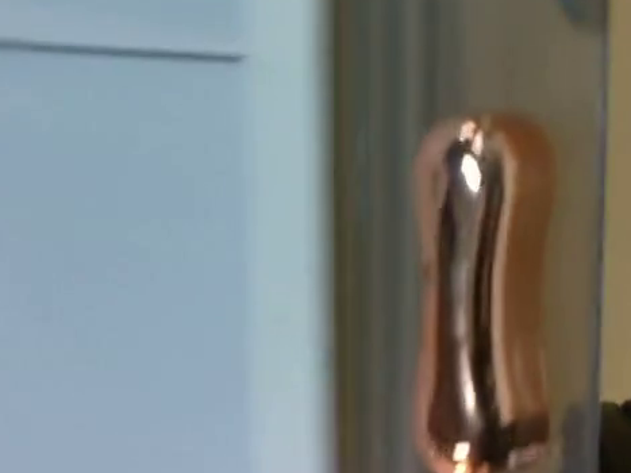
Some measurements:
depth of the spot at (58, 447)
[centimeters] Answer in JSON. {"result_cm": 41.2}
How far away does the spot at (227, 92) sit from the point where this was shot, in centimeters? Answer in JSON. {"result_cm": 38.6}
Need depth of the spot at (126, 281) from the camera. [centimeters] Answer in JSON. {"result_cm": 39.7}
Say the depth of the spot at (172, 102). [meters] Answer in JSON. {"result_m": 0.376}
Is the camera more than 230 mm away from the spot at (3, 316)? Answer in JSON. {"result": true}
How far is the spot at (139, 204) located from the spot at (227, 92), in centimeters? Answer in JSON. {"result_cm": 6.7}
